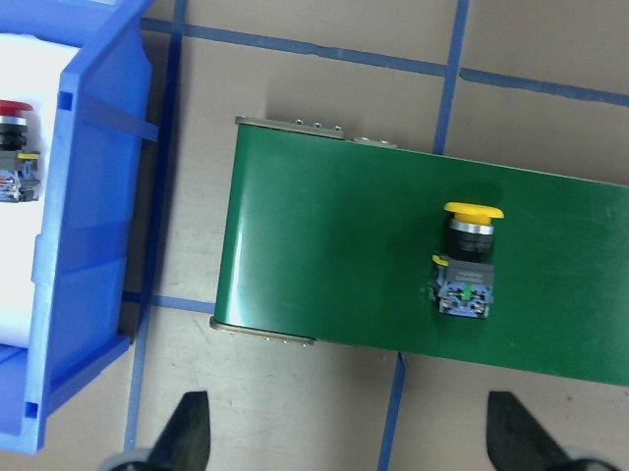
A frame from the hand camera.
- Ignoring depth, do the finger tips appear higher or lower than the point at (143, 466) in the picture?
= higher
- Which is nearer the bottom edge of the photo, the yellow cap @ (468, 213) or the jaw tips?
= the jaw tips
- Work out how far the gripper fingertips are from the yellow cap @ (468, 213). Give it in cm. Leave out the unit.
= 20.0
